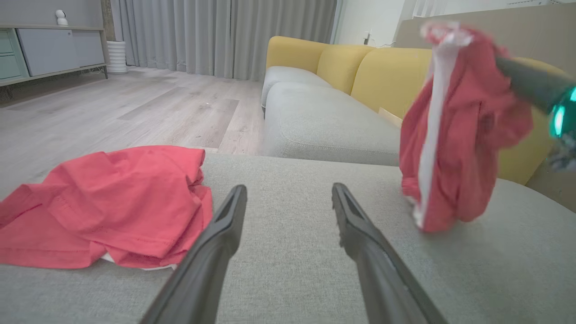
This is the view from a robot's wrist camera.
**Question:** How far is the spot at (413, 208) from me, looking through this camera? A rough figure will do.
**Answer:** ~14in

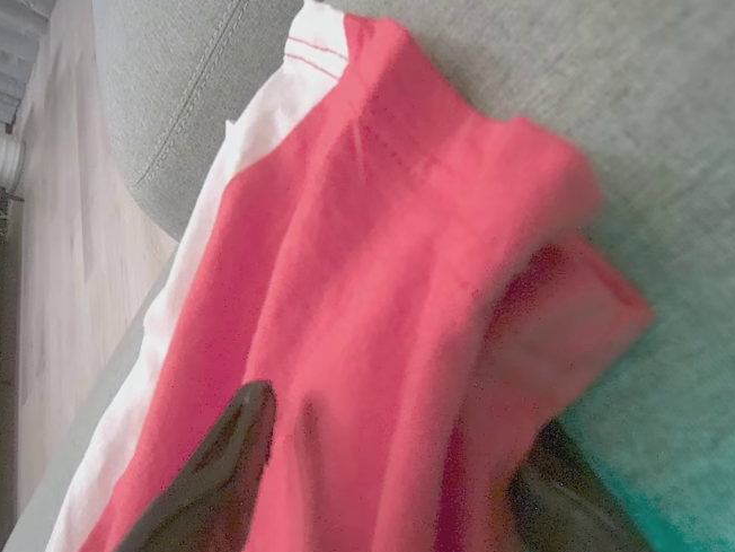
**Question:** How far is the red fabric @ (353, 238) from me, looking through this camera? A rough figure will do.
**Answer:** ~4in

